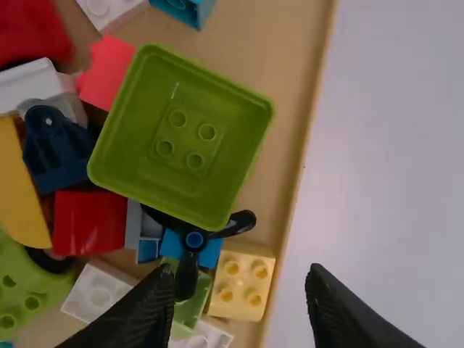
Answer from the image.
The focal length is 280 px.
- Which is horizontally closer to the left edge of the image, the pale yellow block seen at (243, 280) or the red block seen at (89, 222)?
A. the pale yellow block
B. the red block
- B.
- Suppose you tipped the photo onto its side so its top edge faced right. Which of the red block seen at (89, 222) or the pale yellow block seen at (243, 280) would sit nearer the right edge?
A. the red block
B. the pale yellow block
- A.
- If the frame were rotated by one half-turn, where would the red block seen at (89, 222) sit relative to the pale yellow block seen at (243, 280), right or left?
A. right
B. left
- A.
